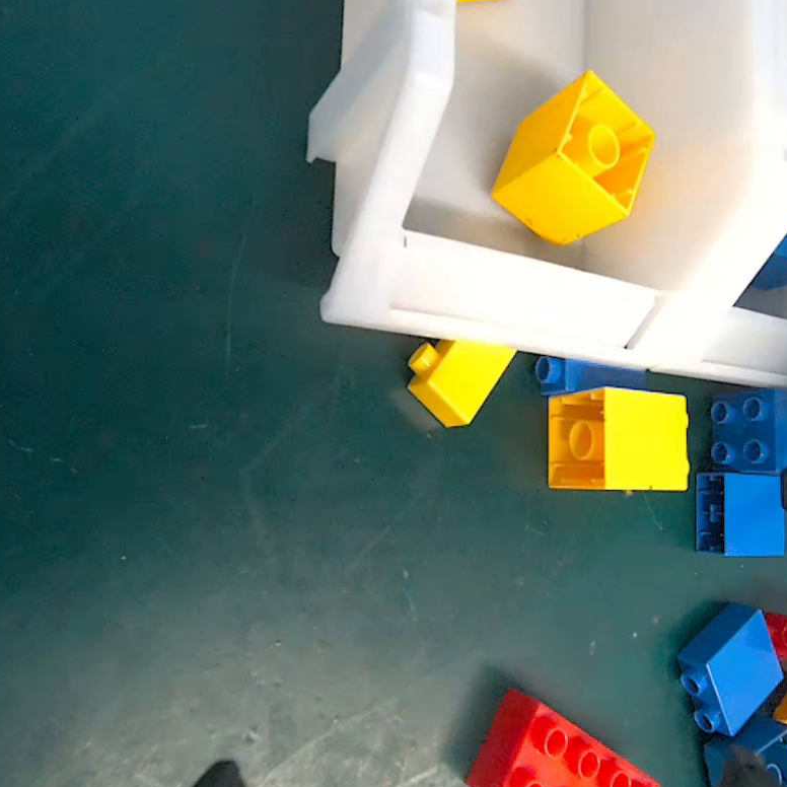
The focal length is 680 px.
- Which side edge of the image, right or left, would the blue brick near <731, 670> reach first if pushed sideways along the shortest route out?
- Right
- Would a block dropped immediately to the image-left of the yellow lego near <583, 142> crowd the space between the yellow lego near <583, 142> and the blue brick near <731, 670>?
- No
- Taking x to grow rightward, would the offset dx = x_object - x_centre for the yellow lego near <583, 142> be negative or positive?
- Positive
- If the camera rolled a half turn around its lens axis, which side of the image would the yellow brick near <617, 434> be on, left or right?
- Left
